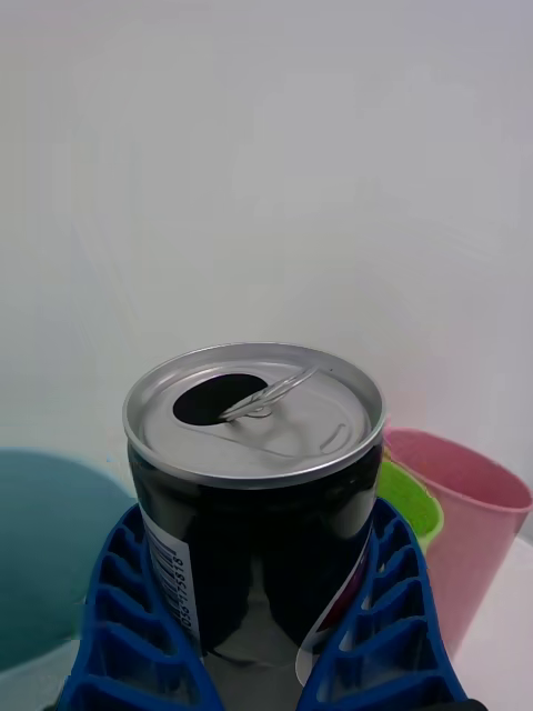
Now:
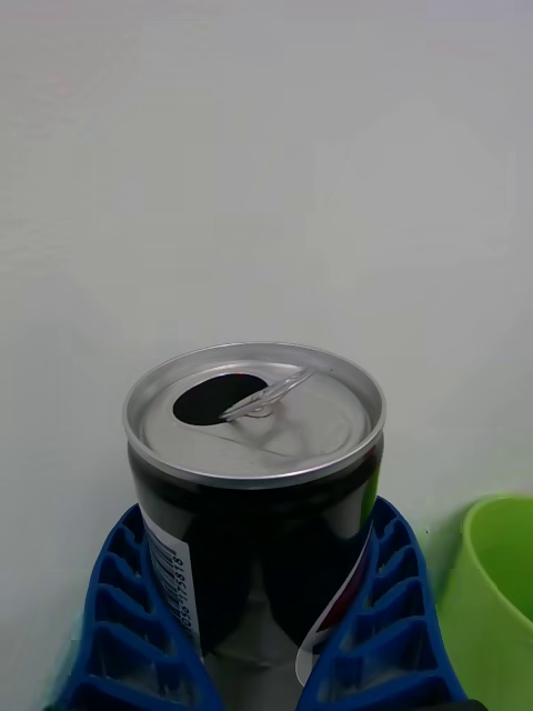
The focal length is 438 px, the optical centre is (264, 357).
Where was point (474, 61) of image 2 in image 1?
[261, 58]
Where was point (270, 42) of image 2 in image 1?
out of view
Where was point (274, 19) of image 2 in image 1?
out of view
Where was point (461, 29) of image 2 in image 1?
[250, 31]
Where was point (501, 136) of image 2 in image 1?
[282, 119]
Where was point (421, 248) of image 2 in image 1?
[218, 192]
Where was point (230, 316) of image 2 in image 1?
[42, 209]
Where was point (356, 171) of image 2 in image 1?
[164, 113]
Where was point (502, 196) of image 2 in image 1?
[283, 166]
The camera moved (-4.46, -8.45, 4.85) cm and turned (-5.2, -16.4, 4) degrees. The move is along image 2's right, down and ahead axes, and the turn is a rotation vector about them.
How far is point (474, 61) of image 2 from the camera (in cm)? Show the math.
In image 1: (261, 58)
Lens distortion: small
Without the rotation = (261, 58) rotated by (5.2, 16.4, -4) degrees = (369, -20)
Parallax in x = 369 − 474 = -105 px
Pixels from centre = 369 − 264 = 105 px
Depth = (focal length × move right − pixels from centre × move ahead) / parallax = (438 × (-4.46) − 105 × 4.85) / (-105) = (-1953.48 − 509.25) / (-105) = -2462.73 / (-105) = 23.5 cm
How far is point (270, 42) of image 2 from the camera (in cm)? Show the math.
In image 1: out of view, so can't triangulate
Estimated depth ≈ 19.9 cm
